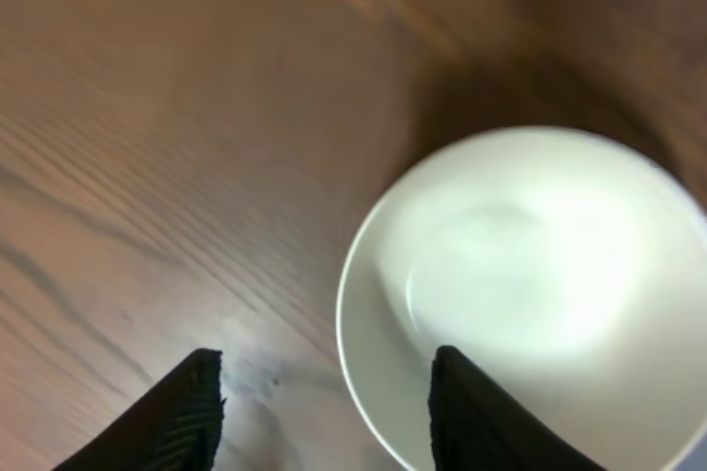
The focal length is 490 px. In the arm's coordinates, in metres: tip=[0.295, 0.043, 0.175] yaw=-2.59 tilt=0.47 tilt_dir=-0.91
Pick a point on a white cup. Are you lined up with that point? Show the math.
White cup: at (538, 258)
Spot straight below the gripper: (330, 261)
Offset right in the picture: about 0.113 m
Offset up in the picture: about 0.003 m
Picture right, in the arm's axes = (cos(yaw), sin(yaw)) = (cos(-2.59), sin(-2.59)) = (-0.852, -0.524)
Picture up, in the arm's axes = (-sin(yaw), cos(yaw)) = (0.524, -0.852)
Move = offset right * picture right + offset up * picture up = 0.113 * (-0.852, -0.524) + 0.003 * (0.524, -0.852) = (-0.095, -0.062) m
Goal = tip + move = (0.295, 0.043) + (-0.095, -0.062) = (0.200, -0.019) m
Distance to move = sqrt((-0.095)^2 + (-0.062)^2) = 0.113 m
Lined up (within 0.02 m)? 0.113 >= 0.02, so no
